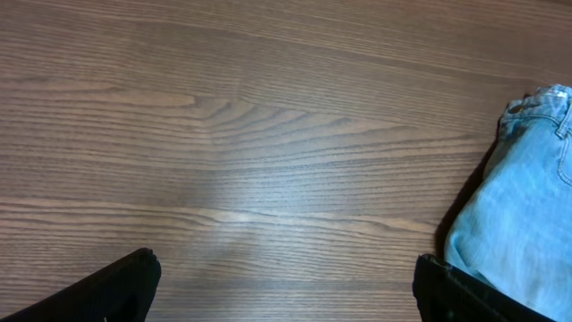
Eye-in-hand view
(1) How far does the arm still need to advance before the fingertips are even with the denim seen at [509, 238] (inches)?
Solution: Approx. 7.8 inches
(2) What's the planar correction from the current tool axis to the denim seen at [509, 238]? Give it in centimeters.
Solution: Right: 26.7 centimeters / down: 16.1 centimeters
